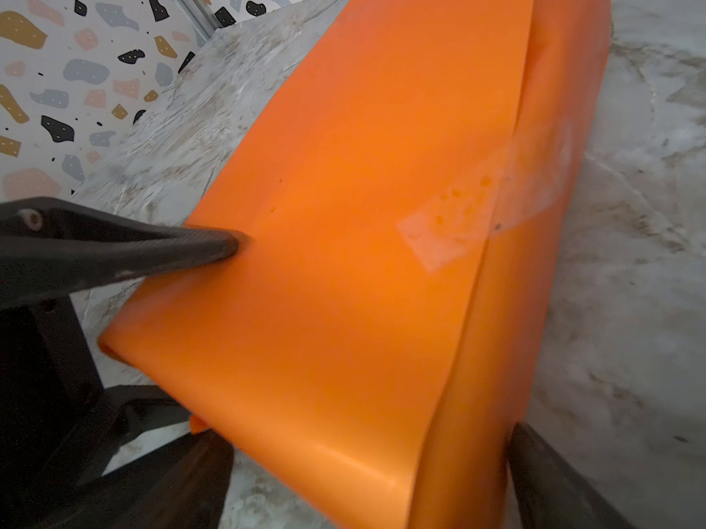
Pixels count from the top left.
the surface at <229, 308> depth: 10 centimeters
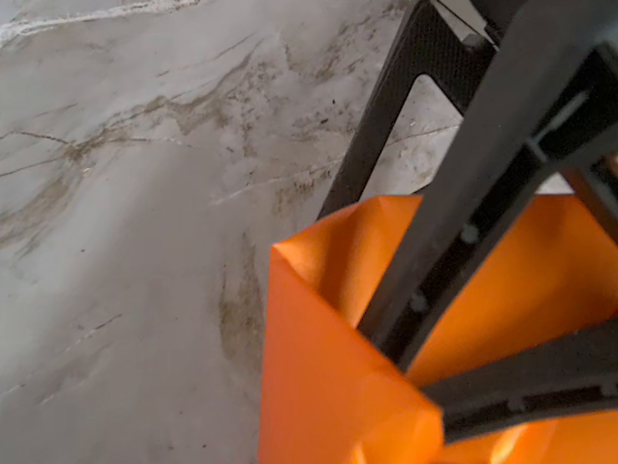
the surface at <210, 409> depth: 24 centimeters
